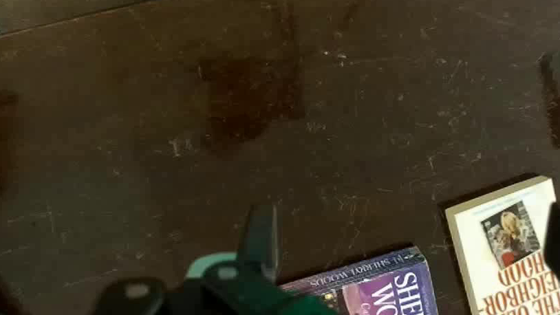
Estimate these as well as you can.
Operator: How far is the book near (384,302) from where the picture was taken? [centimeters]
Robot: about 45.6 centimeters
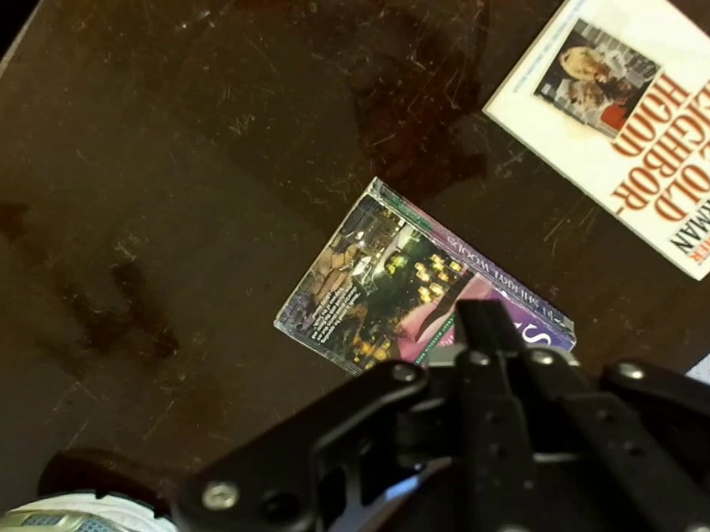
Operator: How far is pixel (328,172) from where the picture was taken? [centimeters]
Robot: about 35.8 centimeters
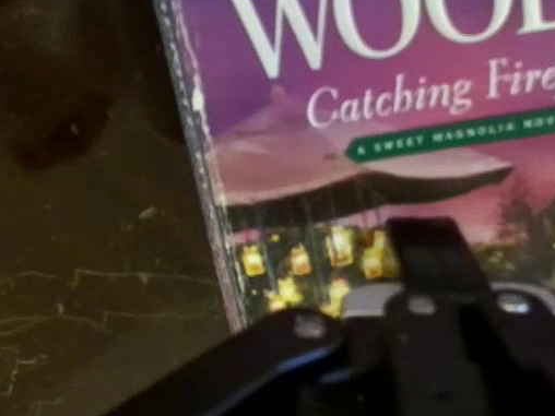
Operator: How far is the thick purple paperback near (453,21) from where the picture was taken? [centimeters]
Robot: about 14.8 centimeters
